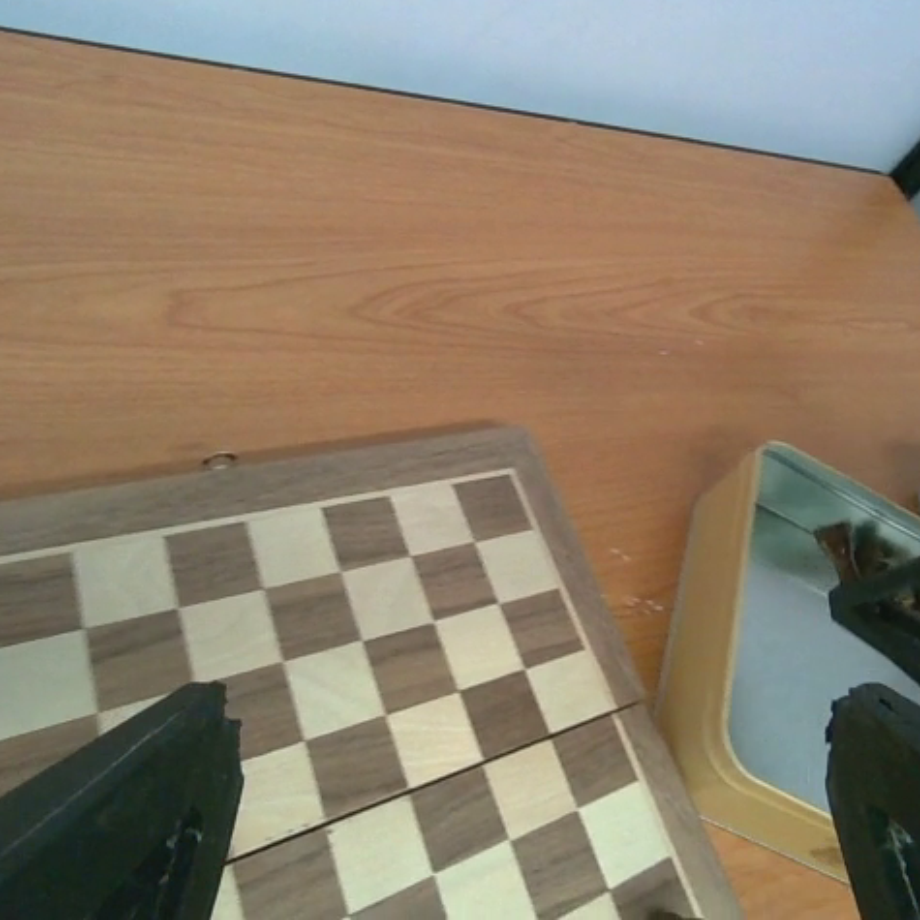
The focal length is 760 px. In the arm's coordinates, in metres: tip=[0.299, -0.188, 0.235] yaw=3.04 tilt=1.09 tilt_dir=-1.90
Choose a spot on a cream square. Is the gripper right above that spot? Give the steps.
Cream square: pixel (37, 686)
Spot straight below the gripper: (295, 887)
Error right in the picture: about -0.092 m
Error up in the picture: about 0.054 m
Picture right, in the arm's axes = (cos(yaw), sin(yaw)) = (cos(3.04), sin(3.04)) = (-0.995, 0.101)
Picture up, in the arm's axes = (-sin(yaw), cos(yaw)) = (-0.101, -0.995)
Move = error right * picture right + error up * picture up = -0.092 * (-0.995, 0.101) + 0.054 * (-0.101, -0.995) = (0.086, -0.063) m
Target = tip + move = (0.299, -0.188) + (0.086, -0.063) = (0.385, -0.251) m
Distance to move = sqrt(0.086^2 + (-0.063)^2) = 0.107 m
Lined up (within 0.02 m)? 0.107 >= 0.02, so no
